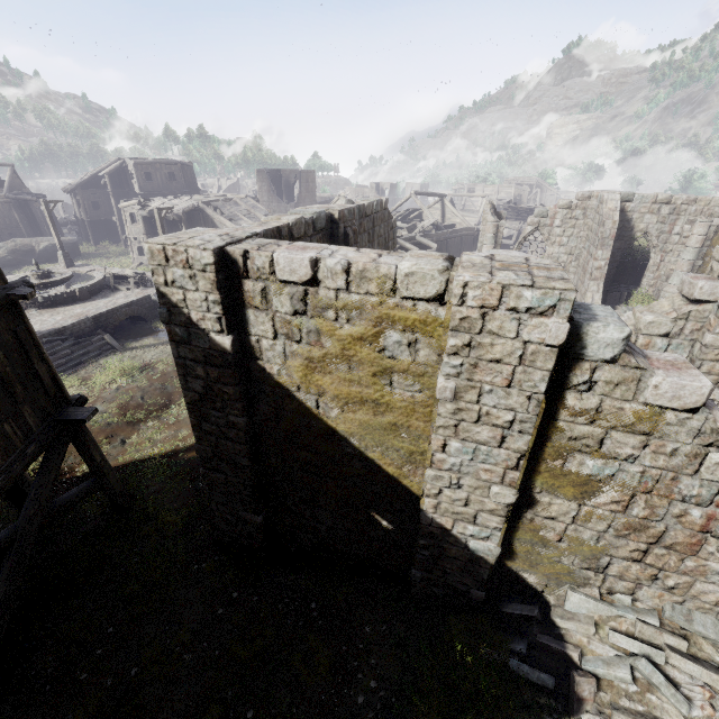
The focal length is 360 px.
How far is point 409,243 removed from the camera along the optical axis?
31141 mm

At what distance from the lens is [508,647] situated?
230 inches

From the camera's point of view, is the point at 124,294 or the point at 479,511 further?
the point at 124,294

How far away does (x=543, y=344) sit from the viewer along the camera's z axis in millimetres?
4207

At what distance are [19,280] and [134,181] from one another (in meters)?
39.7

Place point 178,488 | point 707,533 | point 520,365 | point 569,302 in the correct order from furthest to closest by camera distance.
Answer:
point 178,488, point 707,533, point 520,365, point 569,302

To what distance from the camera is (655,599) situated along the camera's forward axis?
19.2 feet

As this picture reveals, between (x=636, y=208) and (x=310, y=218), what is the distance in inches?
766

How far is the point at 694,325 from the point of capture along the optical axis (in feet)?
27.1

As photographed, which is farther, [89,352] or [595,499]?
[89,352]

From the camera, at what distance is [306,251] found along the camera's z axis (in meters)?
5.18

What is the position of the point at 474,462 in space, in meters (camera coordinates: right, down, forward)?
(1.69, 1.51, 5.29)

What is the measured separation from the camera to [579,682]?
5.33 m

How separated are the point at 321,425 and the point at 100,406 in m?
13.1

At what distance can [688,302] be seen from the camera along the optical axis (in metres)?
8.34

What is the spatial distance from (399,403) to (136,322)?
22401 mm

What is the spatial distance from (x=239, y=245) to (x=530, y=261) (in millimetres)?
4201

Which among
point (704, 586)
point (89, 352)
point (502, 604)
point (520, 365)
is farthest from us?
point (89, 352)

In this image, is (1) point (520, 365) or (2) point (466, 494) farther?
(2) point (466, 494)

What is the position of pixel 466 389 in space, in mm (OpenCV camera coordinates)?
(1427, 396, 4781)

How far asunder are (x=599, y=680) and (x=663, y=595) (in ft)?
5.48

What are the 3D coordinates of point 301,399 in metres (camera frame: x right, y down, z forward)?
(-1.00, 0.69, 6.21)

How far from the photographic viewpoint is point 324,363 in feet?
18.7
